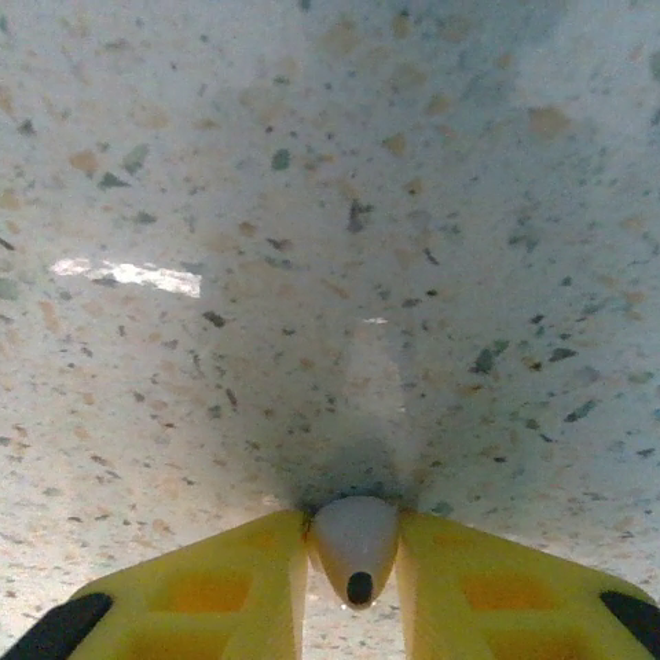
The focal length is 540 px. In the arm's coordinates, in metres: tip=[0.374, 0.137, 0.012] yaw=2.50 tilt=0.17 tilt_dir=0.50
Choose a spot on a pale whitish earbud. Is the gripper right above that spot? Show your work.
Pale whitish earbud: at (355, 530)
Spot straight below the gripper: (351, 535)
Error right in the picture ≈ 0.000 m
Error up in the picture ≈ 0.013 m
Picture right, in the arm's axes = (cos(yaw), sin(yaw)) = (cos(2.50), sin(2.50)) = (-0.801, 0.598)
Picture up, in the arm's axes = (-sin(yaw), cos(yaw)) = (-0.598, -0.801)
Move = error right · picture right + error up · picture up = 0.000 · (-0.801, 0.598) + 0.013 · (-0.598, -0.801) = (-0.008, -0.010) m
New position = tip + move = (0.374, 0.137) + (-0.008, -0.010) = (0.366, 0.127) m
Distance to move = √((-0.008)² + (-0.010)²) = 0.013 m
Lined up (within 0.02 m)? 0.013 < 0.02, so yes
